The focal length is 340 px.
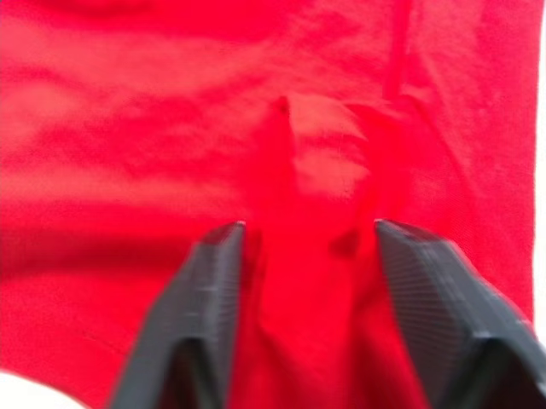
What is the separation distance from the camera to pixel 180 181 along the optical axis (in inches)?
4.09

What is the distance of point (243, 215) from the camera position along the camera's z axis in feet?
0.328

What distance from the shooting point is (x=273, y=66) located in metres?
0.120

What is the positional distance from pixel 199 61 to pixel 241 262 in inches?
2.95

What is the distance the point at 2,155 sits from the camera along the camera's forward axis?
103 mm

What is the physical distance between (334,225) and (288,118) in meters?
0.039

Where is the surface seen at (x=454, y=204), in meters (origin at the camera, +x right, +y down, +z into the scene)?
(0.056, 0.000, 0.103)

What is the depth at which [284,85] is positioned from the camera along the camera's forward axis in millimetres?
117

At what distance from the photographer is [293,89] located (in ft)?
0.383

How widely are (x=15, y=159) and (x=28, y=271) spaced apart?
3.5cm

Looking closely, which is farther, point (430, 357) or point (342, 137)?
point (342, 137)

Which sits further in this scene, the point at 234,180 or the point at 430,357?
the point at 234,180

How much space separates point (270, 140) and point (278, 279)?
0.148 ft

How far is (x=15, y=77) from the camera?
115 mm

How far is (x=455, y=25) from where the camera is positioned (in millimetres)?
125

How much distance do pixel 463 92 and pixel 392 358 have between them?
9.3 centimetres

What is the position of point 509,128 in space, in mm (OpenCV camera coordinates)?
(81, -26, 114)

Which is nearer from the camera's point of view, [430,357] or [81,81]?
[430,357]

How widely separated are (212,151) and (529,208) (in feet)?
0.335

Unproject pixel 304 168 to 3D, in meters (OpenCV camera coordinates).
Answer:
(0.009, -0.010, 0.097)

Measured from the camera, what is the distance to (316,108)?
0.109 metres
